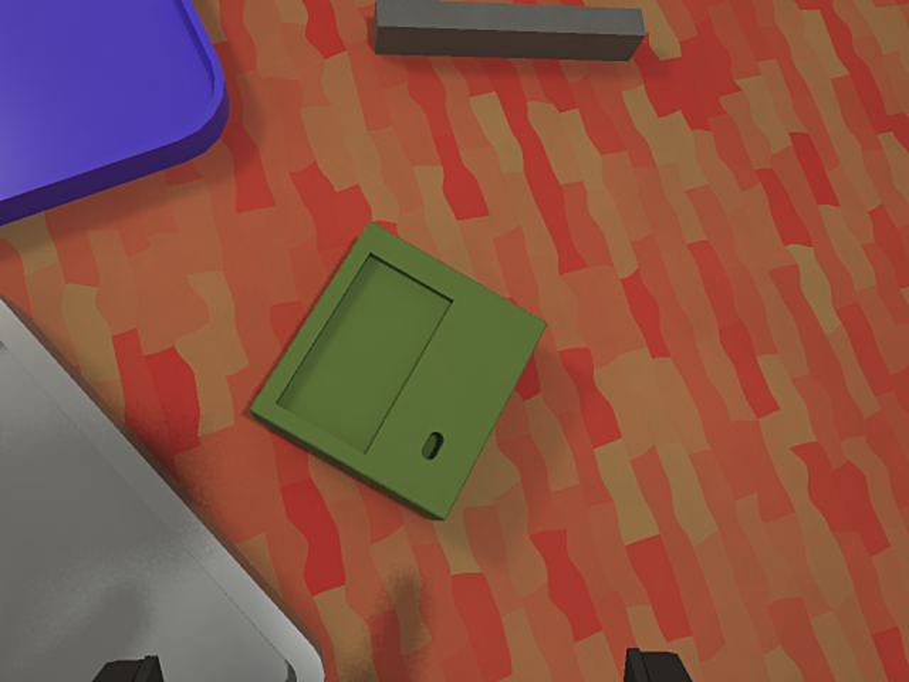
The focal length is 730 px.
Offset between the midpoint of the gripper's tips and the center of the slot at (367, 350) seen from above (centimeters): 7.3
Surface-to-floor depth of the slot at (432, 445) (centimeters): 0.8
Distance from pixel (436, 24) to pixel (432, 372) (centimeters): 12.9
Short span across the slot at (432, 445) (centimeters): 0.5
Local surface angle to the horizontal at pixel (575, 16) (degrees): 0
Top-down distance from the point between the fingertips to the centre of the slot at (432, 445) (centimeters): 4.9
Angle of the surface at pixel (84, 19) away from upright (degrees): 90
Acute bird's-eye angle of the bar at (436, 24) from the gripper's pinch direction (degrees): 4
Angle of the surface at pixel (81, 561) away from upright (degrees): 90
